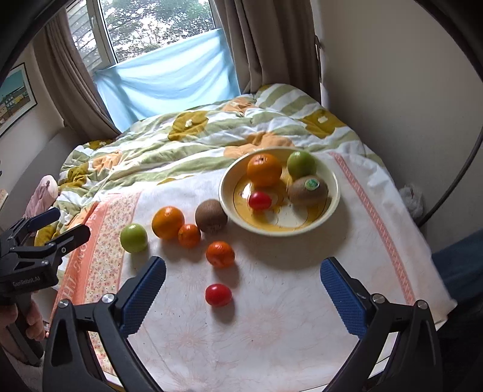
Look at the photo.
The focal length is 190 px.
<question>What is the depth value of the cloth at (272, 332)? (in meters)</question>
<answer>The cloth at (272, 332) sits about 0.186 m away.</answer>
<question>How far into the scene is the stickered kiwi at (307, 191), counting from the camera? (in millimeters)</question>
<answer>It's about 262 mm away.</answer>
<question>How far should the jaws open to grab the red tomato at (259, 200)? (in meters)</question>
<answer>Approximately 0.036 m.</answer>
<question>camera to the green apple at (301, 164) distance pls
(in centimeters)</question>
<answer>Close to 29.0 cm.</answer>
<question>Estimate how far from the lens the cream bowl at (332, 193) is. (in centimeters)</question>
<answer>Roughly 27.2 cm.</answer>
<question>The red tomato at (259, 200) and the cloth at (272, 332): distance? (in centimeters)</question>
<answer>Looks like 19.0 cm.</answer>
